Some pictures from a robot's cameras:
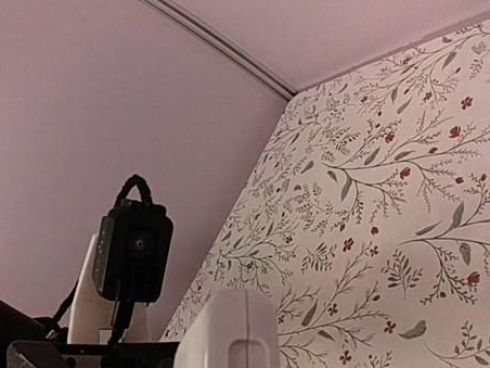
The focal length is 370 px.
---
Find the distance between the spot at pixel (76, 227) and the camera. 69.6 cm
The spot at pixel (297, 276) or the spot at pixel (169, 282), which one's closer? The spot at pixel (297, 276)
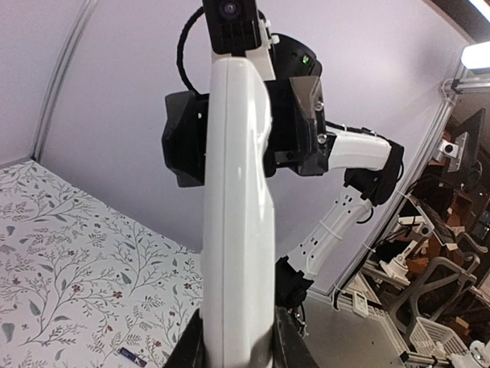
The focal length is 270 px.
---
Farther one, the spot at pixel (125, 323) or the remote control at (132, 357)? The spot at pixel (125, 323)
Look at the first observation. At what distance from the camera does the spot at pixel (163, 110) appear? 78.0 cm
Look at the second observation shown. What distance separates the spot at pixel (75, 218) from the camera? 53.9 cm
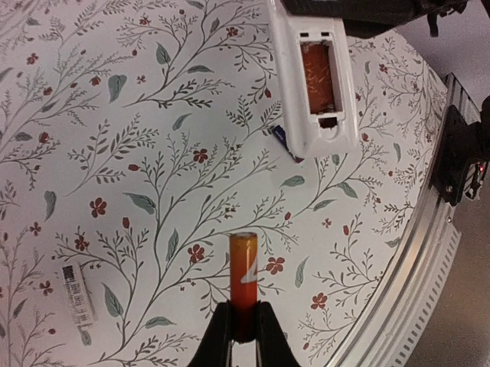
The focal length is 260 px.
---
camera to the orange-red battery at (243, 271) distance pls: 8.8 cm
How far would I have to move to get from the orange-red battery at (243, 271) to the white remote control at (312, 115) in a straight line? 10.2 cm
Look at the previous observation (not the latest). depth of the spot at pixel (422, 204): 66.6 cm
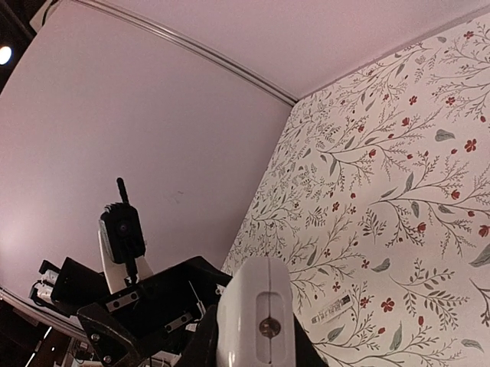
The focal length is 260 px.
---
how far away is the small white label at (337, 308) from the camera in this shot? 30.1 cm
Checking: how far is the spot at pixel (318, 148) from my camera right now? 55.0 cm
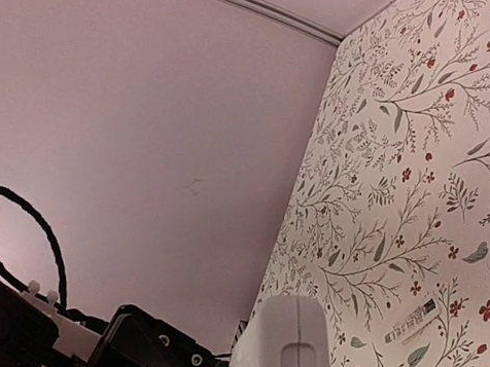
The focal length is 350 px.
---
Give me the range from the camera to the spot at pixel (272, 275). 70.5 cm
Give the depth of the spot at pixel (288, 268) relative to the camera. 63.5 cm
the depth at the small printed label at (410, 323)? 28.3 cm
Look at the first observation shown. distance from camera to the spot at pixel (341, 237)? 43.4 cm
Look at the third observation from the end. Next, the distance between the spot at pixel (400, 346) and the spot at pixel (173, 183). 33.8 cm
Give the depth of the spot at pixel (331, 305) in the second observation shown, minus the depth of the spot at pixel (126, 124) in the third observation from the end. 51.3 cm
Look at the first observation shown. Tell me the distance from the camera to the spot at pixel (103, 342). 18.8 cm
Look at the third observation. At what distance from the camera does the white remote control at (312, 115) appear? 14.9 cm
